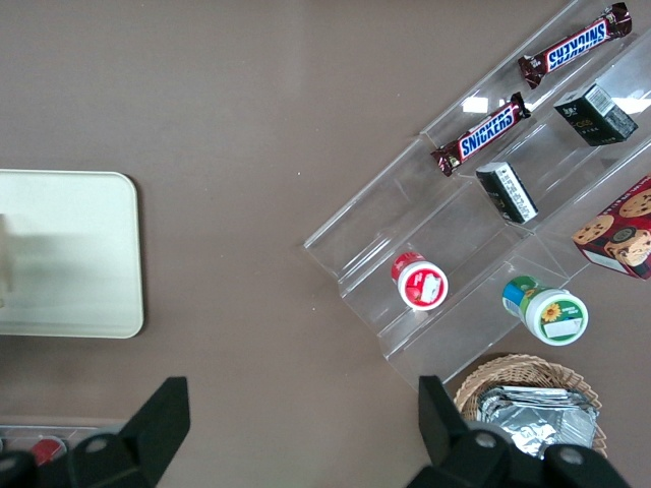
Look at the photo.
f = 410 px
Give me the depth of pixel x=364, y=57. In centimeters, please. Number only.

56.6

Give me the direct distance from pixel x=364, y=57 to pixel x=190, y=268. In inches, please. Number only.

15.9

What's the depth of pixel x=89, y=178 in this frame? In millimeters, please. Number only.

602

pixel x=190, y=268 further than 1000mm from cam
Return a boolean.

false

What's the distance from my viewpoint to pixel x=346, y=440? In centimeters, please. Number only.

66.8

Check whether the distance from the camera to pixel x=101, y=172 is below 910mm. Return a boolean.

true

